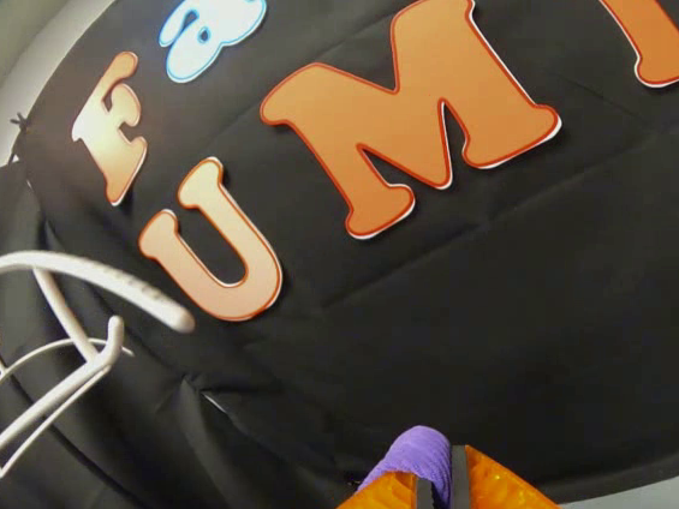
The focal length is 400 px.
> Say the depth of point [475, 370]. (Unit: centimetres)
69.4cm
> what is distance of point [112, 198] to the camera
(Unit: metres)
0.806m
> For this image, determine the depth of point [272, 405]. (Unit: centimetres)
94.2cm
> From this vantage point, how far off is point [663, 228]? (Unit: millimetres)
477mm
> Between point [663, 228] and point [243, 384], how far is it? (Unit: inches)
39.7in
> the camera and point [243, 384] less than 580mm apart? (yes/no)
no
